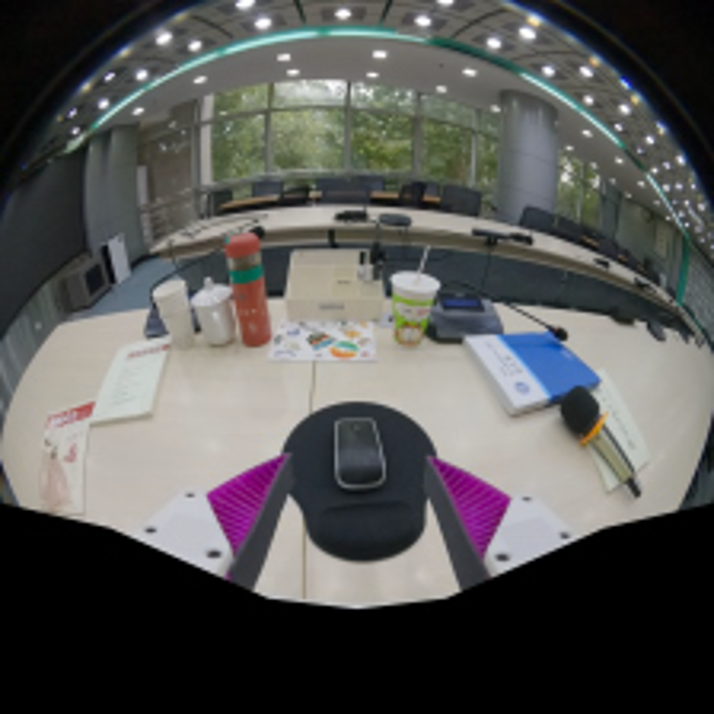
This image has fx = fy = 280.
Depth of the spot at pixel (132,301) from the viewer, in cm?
252 cm.
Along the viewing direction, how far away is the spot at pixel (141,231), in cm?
368 cm.
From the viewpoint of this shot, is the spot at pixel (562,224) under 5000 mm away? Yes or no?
Yes.
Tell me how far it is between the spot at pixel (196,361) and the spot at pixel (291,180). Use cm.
503 cm.
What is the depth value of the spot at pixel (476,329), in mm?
583 mm.
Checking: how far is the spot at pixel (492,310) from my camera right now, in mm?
619 mm.
